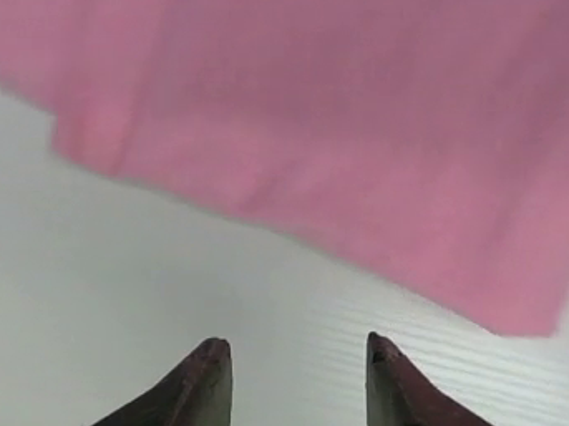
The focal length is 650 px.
> When you look at this picture and think about how far things are from the camera, which would you say is nearer, the spot at (543, 224) or the spot at (82, 325)?
the spot at (543, 224)
> The pink cloth at (384, 55) — depth?
about 22.8 cm
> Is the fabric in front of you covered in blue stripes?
No, the fabric is plain pink with no blue stripes.
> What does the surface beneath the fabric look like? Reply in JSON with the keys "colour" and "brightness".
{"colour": "whitish grey", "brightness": "light"}
> Going by depth from the camera, is the spot at (25, 373) the nearer one relative to the spot at (329, 166)?
nope
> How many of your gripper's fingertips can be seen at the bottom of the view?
Two fingertips
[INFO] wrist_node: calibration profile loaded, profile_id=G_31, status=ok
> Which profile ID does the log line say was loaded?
G_31
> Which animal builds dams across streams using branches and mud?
The beaver
> Work out how far the spot at (539, 140) is from the camera's viewpoint.
about 22.5 cm
